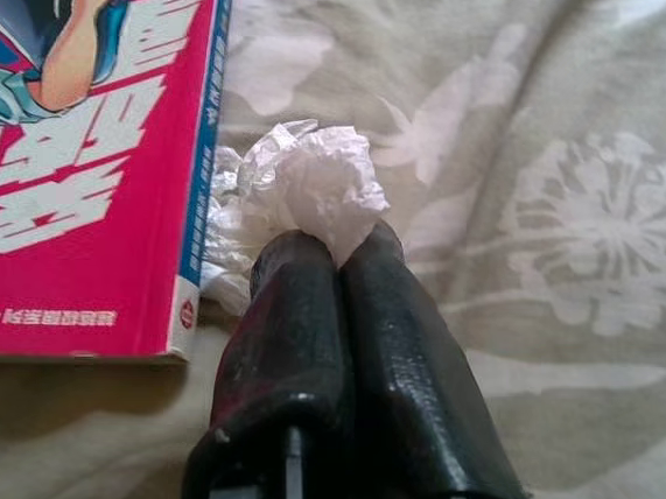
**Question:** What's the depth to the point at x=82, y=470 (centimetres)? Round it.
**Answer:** ~10 centimetres.

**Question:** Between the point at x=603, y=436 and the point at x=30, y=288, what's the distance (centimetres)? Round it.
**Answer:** ~13 centimetres.

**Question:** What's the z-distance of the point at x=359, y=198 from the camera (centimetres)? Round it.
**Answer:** ~9 centimetres.

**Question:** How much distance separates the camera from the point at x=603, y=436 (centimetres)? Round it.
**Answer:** ~11 centimetres.

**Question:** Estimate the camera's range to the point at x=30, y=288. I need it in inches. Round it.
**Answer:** ~4 inches.

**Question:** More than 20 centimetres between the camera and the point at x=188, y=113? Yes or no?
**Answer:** No.

